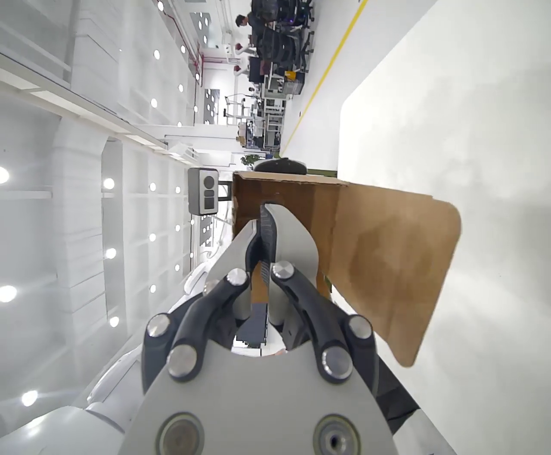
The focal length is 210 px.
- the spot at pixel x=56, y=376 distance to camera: 303 centimetres
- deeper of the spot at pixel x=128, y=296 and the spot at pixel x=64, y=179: the spot at pixel x=128, y=296
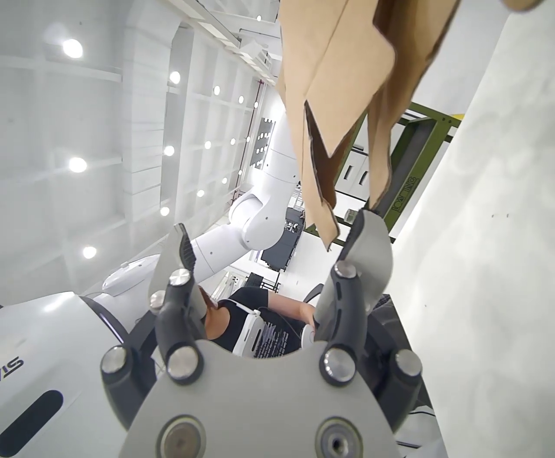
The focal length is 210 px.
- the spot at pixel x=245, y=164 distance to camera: 702 centimetres
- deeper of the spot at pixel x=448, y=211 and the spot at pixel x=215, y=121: the spot at pixel x=215, y=121
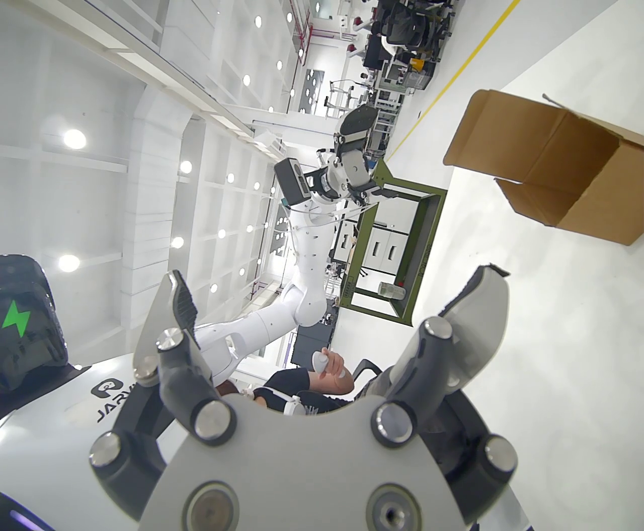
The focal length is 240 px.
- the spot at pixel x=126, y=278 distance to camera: 393 centimetres
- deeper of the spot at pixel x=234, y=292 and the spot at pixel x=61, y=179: the spot at pixel x=234, y=292
